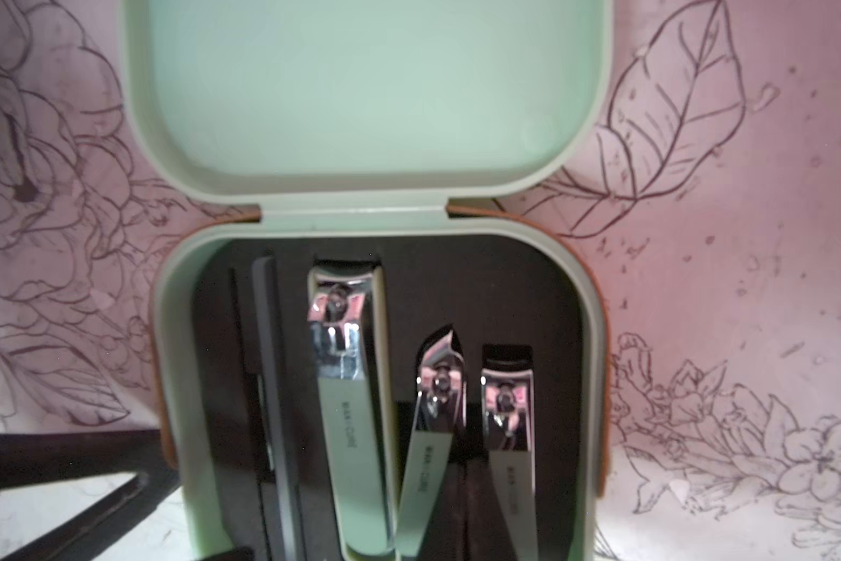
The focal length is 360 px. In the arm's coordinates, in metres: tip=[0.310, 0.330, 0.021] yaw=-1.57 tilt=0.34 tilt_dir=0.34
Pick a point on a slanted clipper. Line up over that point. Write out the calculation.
Slanted clipper: at (437, 397)
Spot straight below the gripper: (472, 454)
Error right in the image ≈ -0.007 m
Error up in the image ≈ 0.023 m
Image right, in the arm's axes = (cos(yaw), sin(yaw)) = (cos(-1.57), sin(-1.57)) = (0.001, -1.000)
Image up, in the arm's axes = (-sin(yaw), cos(yaw)) = (1.000, 0.001)
Move = error right × image right + error up × image up = -0.007 × (0.001, -1.000) + 0.023 × (1.000, 0.001) = (0.023, 0.007) m
Goal = tip + move = (0.310, 0.330) + (0.023, 0.007) = (0.333, 0.337) m
Length of the move = √(0.023² + 0.007²) = 0.024 m
Lined up already (within 0.02 m)? 0.024 ≥ 0.02, so no
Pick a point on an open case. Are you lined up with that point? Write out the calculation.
Open case: at (172, 352)
Spot straight below the gripper: (472, 454)
Error right in the image ≈ -0.074 m
Error up in the image ≈ 0.032 m
Image right, in the arm's axes = (cos(yaw), sin(yaw)) = (cos(-1.57), sin(-1.57)) = (0.001, -1.000)
Image up, in the arm's axes = (-sin(yaw), cos(yaw)) = (1.000, 0.001)
Move = error right × image right + error up × image up = -0.074 × (0.001, -1.000) + 0.032 × (1.000, 0.001) = (0.032, 0.074) m
Goal = tip + move = (0.310, 0.330) + (0.032, 0.074) = (0.342, 0.404) m
Length of the move = √(0.032² + 0.074²) = 0.081 m
Lined up (within 0.02 m)? 0.081 ≥ 0.02, so no
